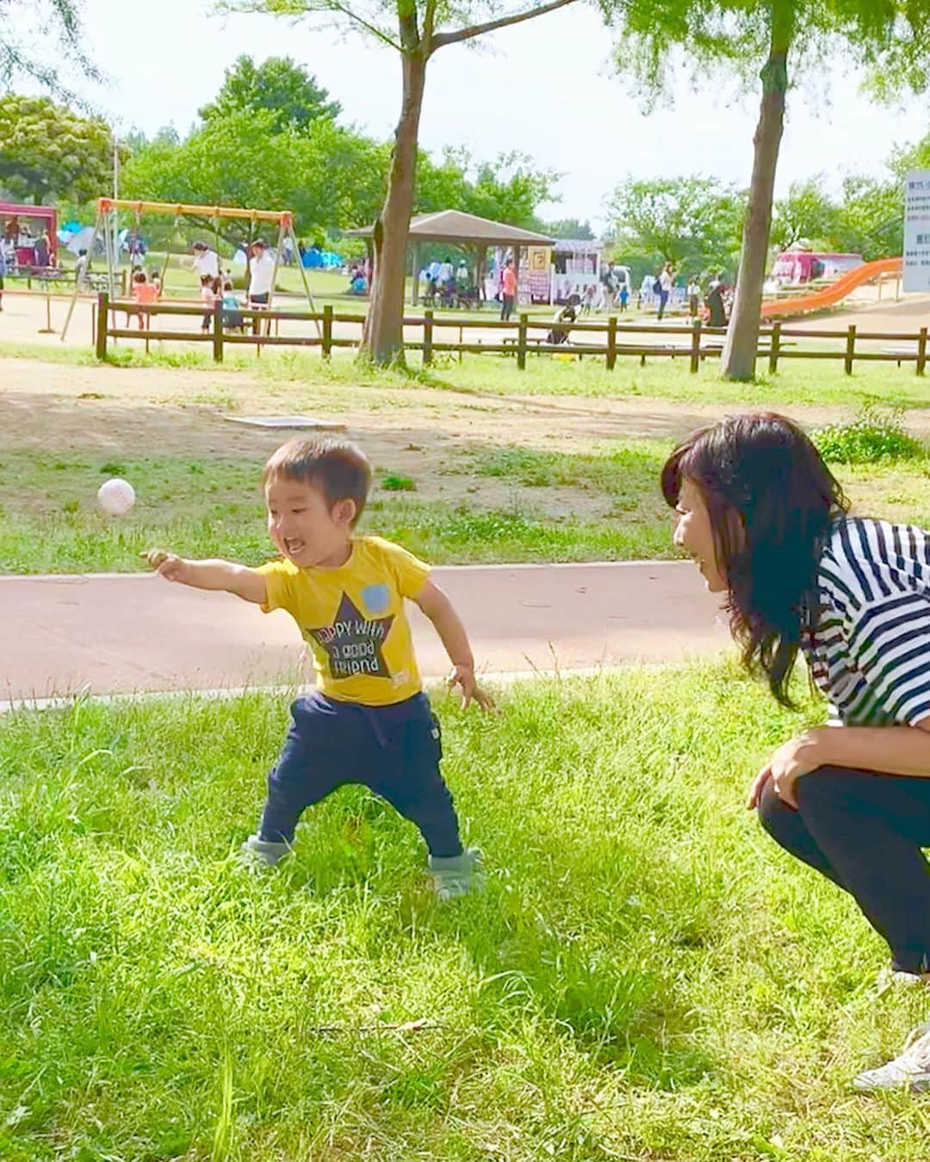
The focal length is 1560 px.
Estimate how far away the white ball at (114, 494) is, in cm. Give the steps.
Endpoints: (96, 496), (136, 496)
Real size ≈ 14.6 cm
Size in pixels = 136 − 96 = 40 px
Depth = focal length × real size / size in pixels = 1560 × 14.6 / 40 = 569.4 cm
